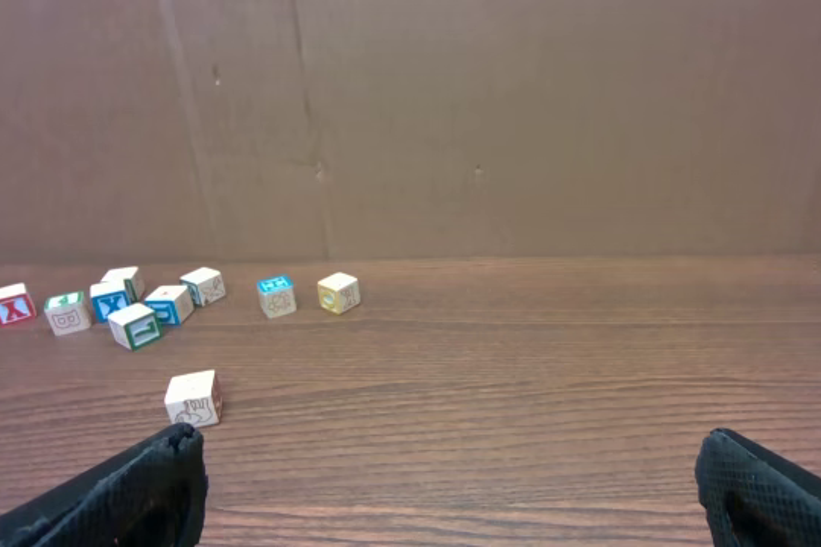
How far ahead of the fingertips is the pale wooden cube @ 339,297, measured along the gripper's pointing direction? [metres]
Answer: 0.376 metres
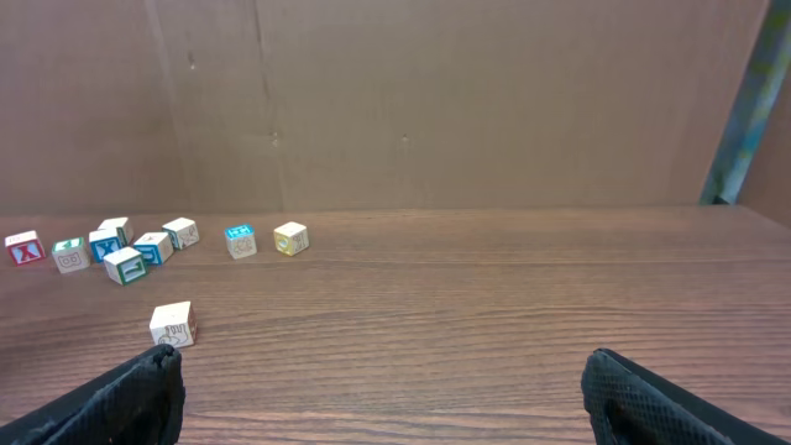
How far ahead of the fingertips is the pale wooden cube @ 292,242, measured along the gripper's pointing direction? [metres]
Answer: 0.375 metres
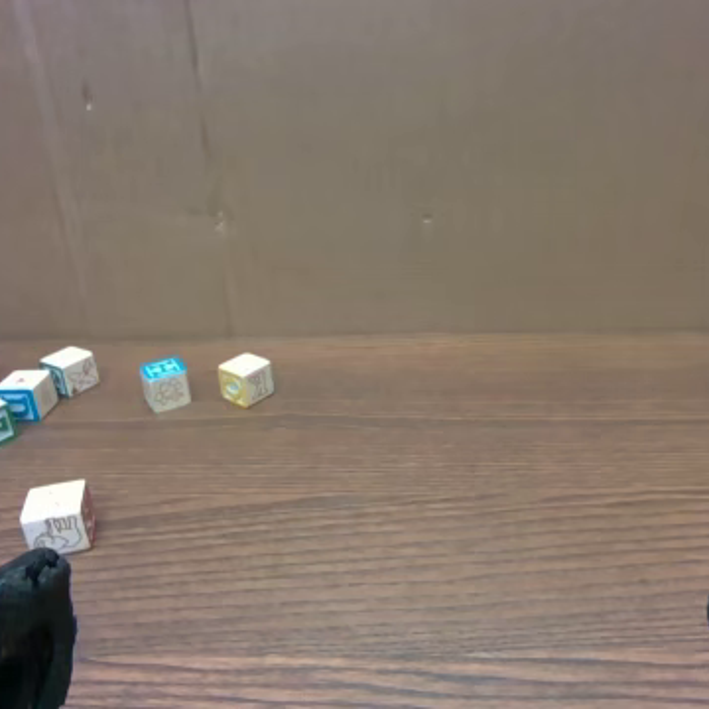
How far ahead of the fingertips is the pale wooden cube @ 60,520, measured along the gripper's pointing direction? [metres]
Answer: 0.208 metres
